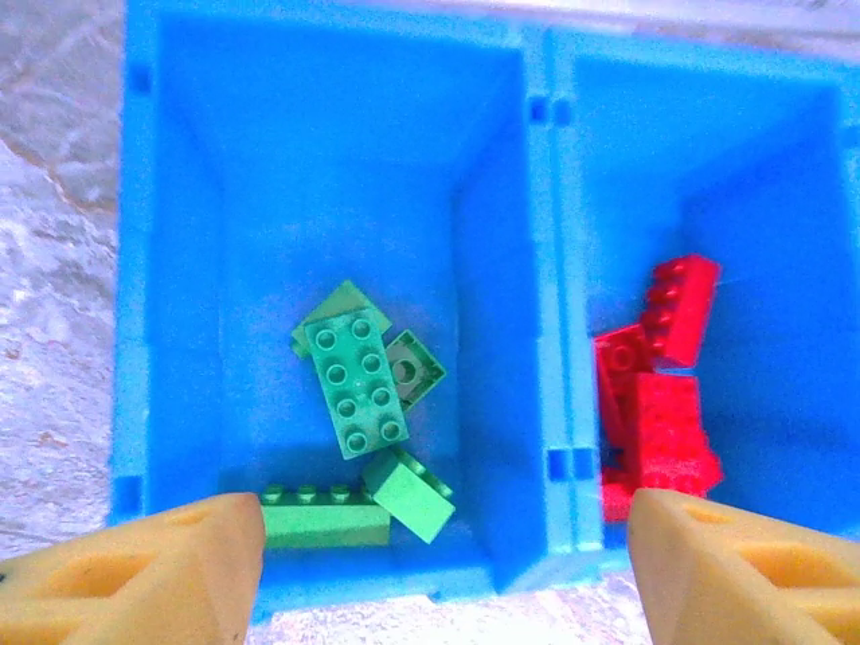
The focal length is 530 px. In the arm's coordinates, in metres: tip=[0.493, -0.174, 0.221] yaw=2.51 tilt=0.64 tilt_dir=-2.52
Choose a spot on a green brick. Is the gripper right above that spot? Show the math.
Green brick: pixel (398, 483)
Going straight down, the gripper lands at: (369, 450)
Gap right in the picture ≈ 0.011 m
Gap up in the picture ≈ -0.012 m
Picture right, in the arm's axes = (cos(yaw), sin(yaw)) = (cos(2.51), sin(2.51)) = (-0.807, 0.590)
Picture up, in the arm's axes = (-sin(yaw), cos(yaw)) = (-0.590, -0.807)
Move = gap right · picture right + gap up · picture up = 0.011 · (-0.807, 0.590) + (-0.012) · (-0.590, -0.807) = (-0.002, 0.016) m
New position = tip + move = (0.493, -0.174) + (-0.002, 0.016) = (0.491, -0.158) m
Distance to move = √((-0.002)² + 0.016²) = 0.016 m
Lined up (within 0.02 m)? 0.016 < 0.02, so yes
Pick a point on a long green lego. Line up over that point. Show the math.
Long green lego: pixel (347, 350)
Going straight down, the gripper lands at: (369, 450)
Gap right in the picture ≈ -0.011 m
Gap up in the picture ≈ 0.045 m
Picture right, in the arm's axes = (cos(yaw), sin(yaw)) = (cos(2.51), sin(2.51)) = (-0.807, 0.590)
Picture up, in the arm's axes = (-sin(yaw), cos(yaw)) = (-0.590, -0.807)
Move = gap right · picture right + gap up · picture up = -0.011 · (-0.807, 0.590) + 0.045 · (-0.590, -0.807) = (-0.018, -0.043) m
New position = tip + move = (0.493, -0.174) + (-0.018, -0.043) = (0.475, -0.217) m
Distance to move = √((-0.018)² + (-0.043)²) = 0.047 m
Already lined up (within 0.02 m)? 0.047 ≥ 0.02, so no
